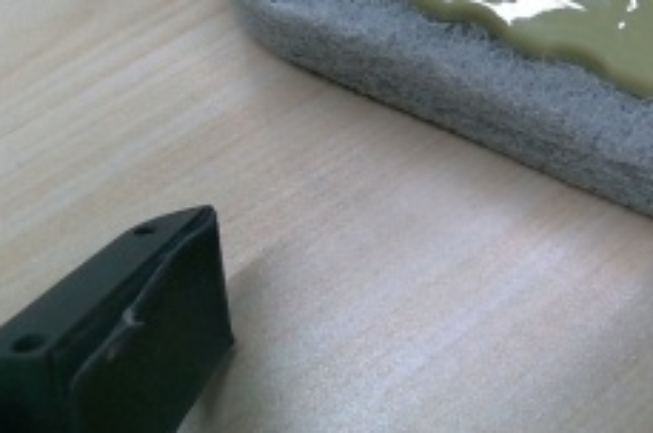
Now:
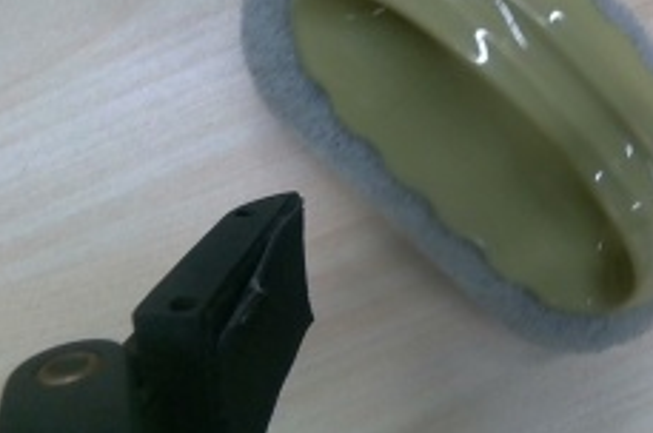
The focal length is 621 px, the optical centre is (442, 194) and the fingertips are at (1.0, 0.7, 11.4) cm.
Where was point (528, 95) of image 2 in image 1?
out of view
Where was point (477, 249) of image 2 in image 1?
[590, 60]
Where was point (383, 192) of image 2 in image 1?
[419, 32]
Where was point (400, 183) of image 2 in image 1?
[436, 12]
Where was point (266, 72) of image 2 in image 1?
out of view
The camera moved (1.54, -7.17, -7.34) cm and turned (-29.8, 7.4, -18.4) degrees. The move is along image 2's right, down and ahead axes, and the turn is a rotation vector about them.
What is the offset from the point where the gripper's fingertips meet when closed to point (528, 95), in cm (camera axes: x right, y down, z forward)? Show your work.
Same point in image 1: out of view, so can't triangulate
Depth by eye ≈ 12.5 cm
Right of the camera = (x - centre x) · depth / focal length = (528 - 442) · 12.5 / 621 = 1.7 cm
Down from the camera = (y - centre y) · depth / focal length = (95 - 194) · 12.5 / 621 = -2.0 cm
From the fingertips = (right, down, depth) - fingertips = (1.7, -2.0, 12.5) - (1.0, 0.7, 11.4) = (0.7, -2.7, 1.1) cm
If I closed now, would that point be between the fingertips? no
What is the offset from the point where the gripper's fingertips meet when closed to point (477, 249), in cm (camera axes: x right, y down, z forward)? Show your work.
Same point in image 1: (590, 60)
Lens distortion: small
With the camera's turn undone = (590, 60) rotated by (29.8, -7.4, 18.4) degrees = (639, -282)
Shift in y = -282 - 249 = -531 px
Pixels from centre = -282 - 194 = -476 px
Depth = (focal length · move down - pixels from centre · move ahead) / shift = (621 · (-7.17) - (-476) · (-7.34)) / (-531) = (-4452.57 - 3493.84) / (-531) = -7946.41 / (-531) = 15.0 cm
Right of the camera = (x - centre x) · depth / focal length = (477 - 442) · 15.0 / 621 = 0.8 cm
Down from the camera = (y - centre y) · depth / focal length = (249 - 194) · 15.0 / 621 = 1.3 cm
From the fingertips = (right, down, depth) - fingertips = (0.8, 1.3, 15.0) - (1.0, 0.7, 11.4) = (-0.2, 0.6, 3.6) cm
If I closed now, would that point be between the fingertips? no
